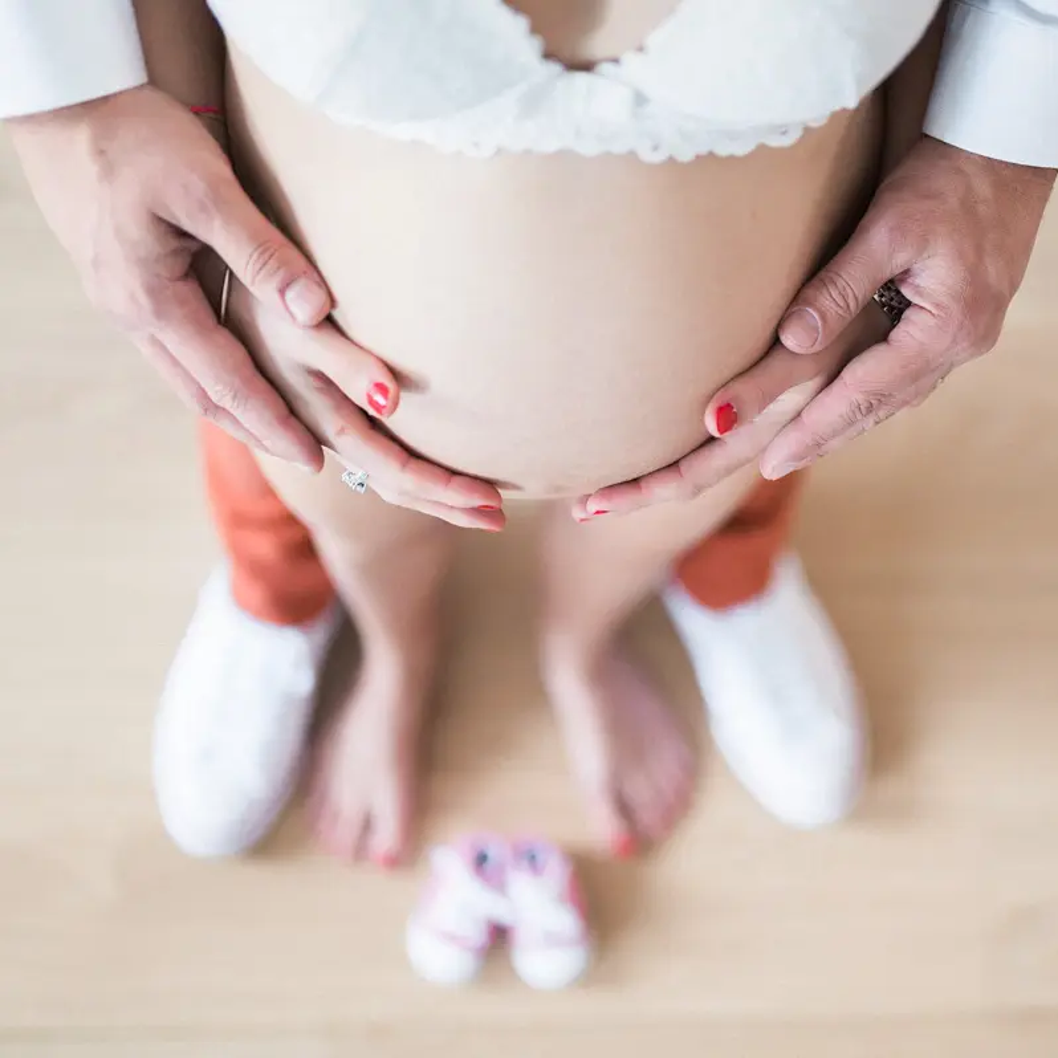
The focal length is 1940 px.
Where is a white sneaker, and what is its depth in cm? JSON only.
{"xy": [234, 723], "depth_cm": 120.3}
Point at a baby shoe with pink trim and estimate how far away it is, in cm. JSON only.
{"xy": [546, 916], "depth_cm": 119.1}
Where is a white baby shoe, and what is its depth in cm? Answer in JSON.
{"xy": [460, 910], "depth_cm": 118.5}
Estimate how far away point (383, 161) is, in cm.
85.1
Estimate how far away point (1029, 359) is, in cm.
145.3
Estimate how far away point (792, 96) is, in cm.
82.8
